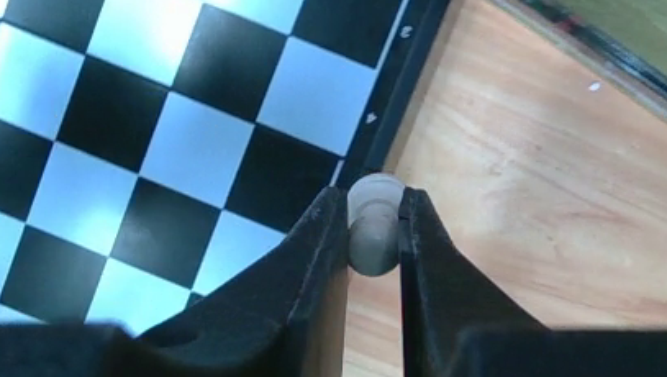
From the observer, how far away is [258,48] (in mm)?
240

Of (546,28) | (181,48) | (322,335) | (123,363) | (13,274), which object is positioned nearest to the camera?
(123,363)

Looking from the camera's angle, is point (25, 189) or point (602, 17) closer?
point (602, 17)

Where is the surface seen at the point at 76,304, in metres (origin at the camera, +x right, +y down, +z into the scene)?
(-0.090, 0.040, 0.265)

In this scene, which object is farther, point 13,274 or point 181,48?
point 13,274

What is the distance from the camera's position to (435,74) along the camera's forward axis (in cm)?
25.0

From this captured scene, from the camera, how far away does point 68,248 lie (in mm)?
261

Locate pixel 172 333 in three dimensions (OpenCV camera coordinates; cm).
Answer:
(-1.7, 1.5, 7.8)

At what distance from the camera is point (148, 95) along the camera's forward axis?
24.7 cm

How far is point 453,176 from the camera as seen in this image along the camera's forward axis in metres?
0.256

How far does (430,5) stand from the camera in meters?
0.230

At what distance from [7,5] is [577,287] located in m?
0.225

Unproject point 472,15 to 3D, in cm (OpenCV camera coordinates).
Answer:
(5.0, -6.2, 24.4)

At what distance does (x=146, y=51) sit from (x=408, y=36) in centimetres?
9.0

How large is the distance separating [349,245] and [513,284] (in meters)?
0.143

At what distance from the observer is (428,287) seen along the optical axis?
0.302ft

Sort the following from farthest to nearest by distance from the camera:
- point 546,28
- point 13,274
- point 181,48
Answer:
point 13,274 > point 181,48 > point 546,28

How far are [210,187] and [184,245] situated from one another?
23 mm

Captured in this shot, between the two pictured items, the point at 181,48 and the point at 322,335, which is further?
the point at 181,48

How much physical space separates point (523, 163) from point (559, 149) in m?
0.014

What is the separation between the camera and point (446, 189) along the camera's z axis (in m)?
0.257

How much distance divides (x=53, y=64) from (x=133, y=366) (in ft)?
0.757

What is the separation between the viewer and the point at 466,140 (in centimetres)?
25.3
